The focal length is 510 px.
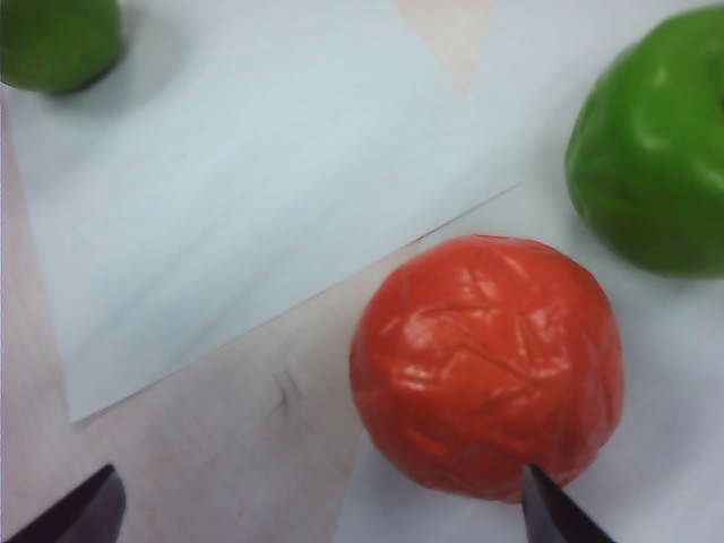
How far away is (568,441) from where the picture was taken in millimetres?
124

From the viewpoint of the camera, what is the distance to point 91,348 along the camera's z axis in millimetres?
225

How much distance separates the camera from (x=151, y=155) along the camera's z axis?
0.840 ft

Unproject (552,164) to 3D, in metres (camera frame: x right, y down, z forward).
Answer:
(0.075, -0.043, 0.211)

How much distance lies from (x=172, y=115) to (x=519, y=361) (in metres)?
0.220

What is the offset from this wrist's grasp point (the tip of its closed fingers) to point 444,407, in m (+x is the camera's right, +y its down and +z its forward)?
(0.027, -0.004, 0.026)

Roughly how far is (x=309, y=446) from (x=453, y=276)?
0.097 metres

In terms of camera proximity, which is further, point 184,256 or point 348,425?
point 184,256

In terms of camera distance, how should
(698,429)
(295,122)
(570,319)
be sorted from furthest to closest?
1. (295,122)
2. (698,429)
3. (570,319)

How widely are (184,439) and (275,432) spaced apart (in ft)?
0.123

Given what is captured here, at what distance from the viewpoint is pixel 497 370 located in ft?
0.393

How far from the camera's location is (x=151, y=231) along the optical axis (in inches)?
9.47

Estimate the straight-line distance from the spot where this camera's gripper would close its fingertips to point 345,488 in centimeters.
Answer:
9.7

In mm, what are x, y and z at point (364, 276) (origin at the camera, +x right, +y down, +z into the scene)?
(-2, 3, 211)

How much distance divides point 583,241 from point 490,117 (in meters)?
0.069

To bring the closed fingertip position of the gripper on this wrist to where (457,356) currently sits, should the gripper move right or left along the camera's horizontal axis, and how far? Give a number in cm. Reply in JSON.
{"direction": "right", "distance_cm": 3.0}

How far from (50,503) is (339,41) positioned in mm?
241

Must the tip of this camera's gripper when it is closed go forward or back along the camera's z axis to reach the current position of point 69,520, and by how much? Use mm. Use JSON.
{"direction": "back", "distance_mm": 18}

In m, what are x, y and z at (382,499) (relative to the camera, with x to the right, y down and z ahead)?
(0.005, 0.080, 0.181)

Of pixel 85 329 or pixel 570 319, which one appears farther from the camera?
pixel 85 329

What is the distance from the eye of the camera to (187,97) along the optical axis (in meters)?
0.264

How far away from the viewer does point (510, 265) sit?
0.133m

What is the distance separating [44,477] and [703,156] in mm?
256

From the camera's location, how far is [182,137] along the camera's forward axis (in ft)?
0.840

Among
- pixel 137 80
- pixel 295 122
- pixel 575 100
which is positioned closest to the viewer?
pixel 575 100

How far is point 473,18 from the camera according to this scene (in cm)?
24.5

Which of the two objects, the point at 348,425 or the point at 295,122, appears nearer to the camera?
the point at 348,425
